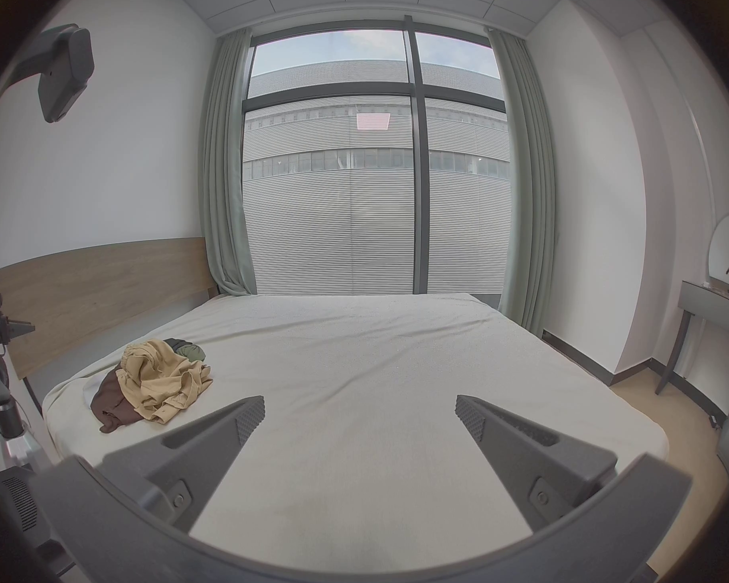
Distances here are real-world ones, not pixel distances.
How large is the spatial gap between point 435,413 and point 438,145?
1.648m

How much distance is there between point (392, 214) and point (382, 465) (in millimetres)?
1499

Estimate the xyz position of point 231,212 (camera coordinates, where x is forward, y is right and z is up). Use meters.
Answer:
(1.267, -0.954, 0.570)

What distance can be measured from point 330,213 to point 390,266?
1.978 feet

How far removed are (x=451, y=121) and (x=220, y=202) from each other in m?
1.826

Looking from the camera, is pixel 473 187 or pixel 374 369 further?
pixel 473 187

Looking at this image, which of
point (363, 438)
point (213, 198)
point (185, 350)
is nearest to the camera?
point (363, 438)

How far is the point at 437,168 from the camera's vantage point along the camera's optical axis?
1.320 m

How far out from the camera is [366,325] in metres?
0.939

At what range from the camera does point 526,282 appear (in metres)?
1.327

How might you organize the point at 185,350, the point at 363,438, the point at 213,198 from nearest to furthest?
the point at 363,438
the point at 185,350
the point at 213,198

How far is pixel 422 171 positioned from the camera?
1.296m

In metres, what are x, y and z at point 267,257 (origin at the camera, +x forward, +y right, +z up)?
(1.513, -0.755, 0.269)

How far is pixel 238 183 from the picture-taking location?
1.265 m

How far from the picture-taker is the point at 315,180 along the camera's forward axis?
1.399 meters

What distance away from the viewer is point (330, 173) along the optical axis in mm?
1394

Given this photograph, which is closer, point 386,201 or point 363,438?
point 363,438

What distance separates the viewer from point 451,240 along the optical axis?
4.704 ft

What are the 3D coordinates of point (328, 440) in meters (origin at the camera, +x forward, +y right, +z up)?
(0.364, -0.072, -0.306)

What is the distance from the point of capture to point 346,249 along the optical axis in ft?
5.056

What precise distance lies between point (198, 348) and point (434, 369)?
2.757 feet

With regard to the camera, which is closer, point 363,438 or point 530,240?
point 363,438

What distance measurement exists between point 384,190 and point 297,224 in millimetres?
699
